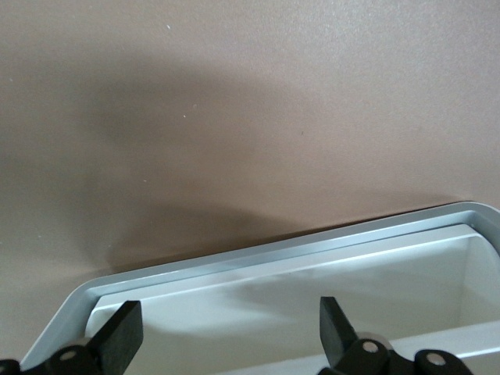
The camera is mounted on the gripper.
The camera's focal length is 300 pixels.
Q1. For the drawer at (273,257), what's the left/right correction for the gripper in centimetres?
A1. right: 2.4

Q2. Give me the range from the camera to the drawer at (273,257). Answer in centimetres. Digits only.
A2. 20.1

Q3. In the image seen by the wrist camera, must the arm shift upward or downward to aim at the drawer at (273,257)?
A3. up

